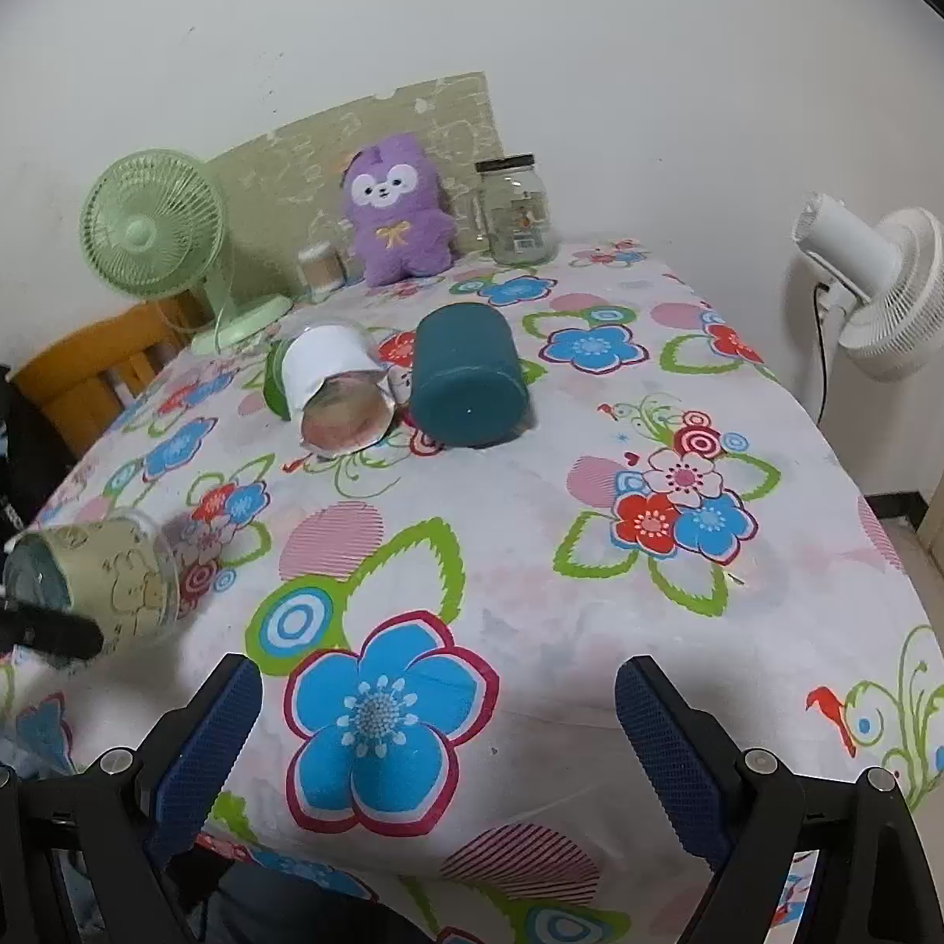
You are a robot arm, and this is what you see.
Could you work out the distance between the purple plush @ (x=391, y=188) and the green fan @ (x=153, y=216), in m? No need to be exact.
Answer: The vector from the purple plush @ (x=391, y=188) to the green fan @ (x=153, y=216) has a length of 0.31 metres.
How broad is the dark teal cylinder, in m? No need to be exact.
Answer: Edge to edge, the dark teal cylinder spans 0.06 metres.
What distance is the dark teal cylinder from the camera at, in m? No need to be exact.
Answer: The dark teal cylinder sits 0.24 metres from the camera.
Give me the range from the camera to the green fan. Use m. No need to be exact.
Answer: The green fan is at a depth of 0.42 metres.
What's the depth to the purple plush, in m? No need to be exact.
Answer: Looking through the camera, the purple plush is about 0.51 metres away.
